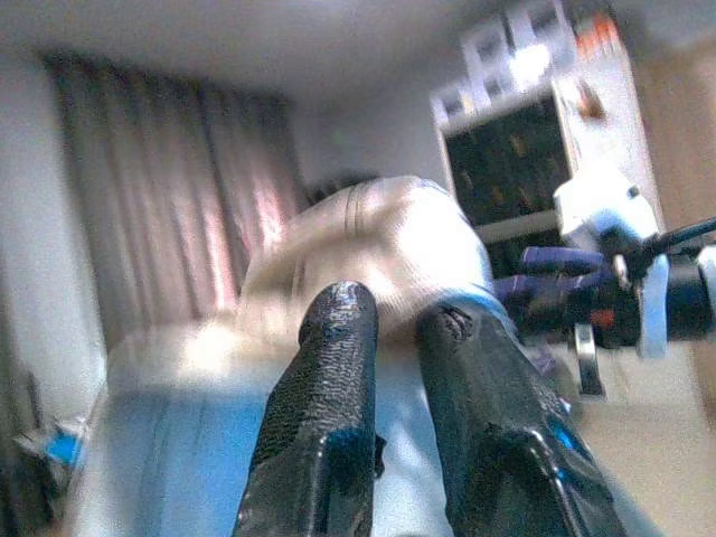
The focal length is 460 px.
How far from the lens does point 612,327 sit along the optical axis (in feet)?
0.889

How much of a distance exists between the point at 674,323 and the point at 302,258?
0.764 ft

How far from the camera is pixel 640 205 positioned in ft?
0.884

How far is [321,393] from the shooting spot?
63 millimetres

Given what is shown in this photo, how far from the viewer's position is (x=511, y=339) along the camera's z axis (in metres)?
0.075

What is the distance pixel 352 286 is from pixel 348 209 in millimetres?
51

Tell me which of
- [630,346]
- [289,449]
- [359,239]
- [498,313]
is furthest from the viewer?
[630,346]

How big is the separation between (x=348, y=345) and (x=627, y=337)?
0.836ft

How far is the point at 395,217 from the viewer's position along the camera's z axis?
0.120m

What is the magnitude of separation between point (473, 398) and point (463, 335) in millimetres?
13

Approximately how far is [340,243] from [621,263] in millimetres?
207

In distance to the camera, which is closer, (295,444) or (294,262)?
(295,444)

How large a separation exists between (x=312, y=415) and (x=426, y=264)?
0.160 ft

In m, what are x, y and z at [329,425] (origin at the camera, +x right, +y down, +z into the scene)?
(-0.004, 0.021, 0.059)

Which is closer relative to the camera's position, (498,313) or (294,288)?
(498,313)

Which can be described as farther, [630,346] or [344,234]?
[630,346]

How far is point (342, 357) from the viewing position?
6.9 cm

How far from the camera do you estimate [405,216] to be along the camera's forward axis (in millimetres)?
119

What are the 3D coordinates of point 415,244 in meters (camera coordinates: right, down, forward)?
(0.013, -0.005, 0.107)

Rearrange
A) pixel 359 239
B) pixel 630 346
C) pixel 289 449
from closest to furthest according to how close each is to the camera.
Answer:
pixel 289 449 → pixel 359 239 → pixel 630 346

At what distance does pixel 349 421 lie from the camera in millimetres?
60

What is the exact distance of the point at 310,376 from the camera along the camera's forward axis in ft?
0.215

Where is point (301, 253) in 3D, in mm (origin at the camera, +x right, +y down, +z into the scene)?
(-18, -4, 140)
